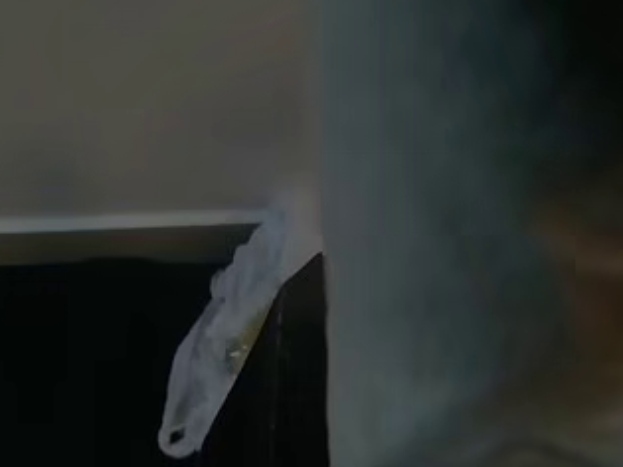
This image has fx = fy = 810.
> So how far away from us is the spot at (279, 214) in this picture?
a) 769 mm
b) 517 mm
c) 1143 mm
a
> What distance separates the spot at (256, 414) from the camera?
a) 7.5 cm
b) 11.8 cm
a
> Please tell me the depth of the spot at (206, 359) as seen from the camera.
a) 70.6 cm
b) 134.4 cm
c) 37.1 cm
a
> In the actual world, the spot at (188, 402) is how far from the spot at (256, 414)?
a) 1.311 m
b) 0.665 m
b
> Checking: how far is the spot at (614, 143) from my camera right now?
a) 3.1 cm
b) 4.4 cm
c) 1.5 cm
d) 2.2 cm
b
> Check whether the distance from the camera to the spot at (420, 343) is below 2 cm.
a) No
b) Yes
a
